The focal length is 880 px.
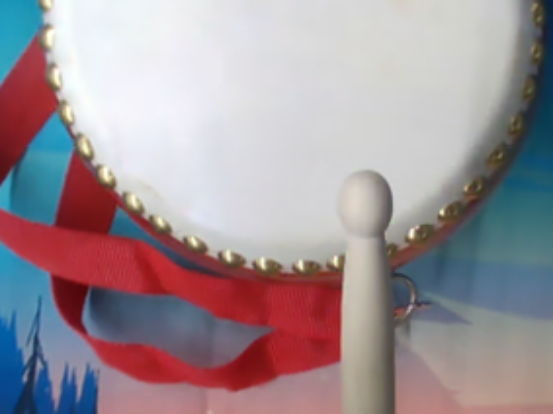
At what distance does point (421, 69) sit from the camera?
0.939 feet

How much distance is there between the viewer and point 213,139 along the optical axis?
0.964ft

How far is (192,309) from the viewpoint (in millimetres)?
410

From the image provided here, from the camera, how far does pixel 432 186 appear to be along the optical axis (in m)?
0.289

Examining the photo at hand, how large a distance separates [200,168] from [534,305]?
187 mm

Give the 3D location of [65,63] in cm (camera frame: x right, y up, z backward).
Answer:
(-6.8, 4.6, -30.0)

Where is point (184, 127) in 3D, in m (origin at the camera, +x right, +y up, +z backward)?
(-0.030, 0.026, -0.295)

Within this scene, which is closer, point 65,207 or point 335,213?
point 335,213

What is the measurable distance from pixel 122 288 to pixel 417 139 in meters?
0.169

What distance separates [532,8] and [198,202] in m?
0.128

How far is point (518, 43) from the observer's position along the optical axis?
0.936ft

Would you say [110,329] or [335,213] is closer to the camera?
[335,213]

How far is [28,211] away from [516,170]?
0.223 meters

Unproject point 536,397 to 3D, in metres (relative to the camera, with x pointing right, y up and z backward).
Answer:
(0.121, -0.089, -0.399)

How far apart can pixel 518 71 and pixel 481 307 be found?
0.148 m

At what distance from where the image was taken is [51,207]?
0.417 metres

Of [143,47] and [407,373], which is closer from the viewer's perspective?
[143,47]

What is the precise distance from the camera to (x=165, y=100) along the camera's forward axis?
0.295 m

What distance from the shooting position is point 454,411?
1.322ft

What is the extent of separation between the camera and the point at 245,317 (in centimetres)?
39.5

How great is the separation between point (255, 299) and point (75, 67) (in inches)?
5.41
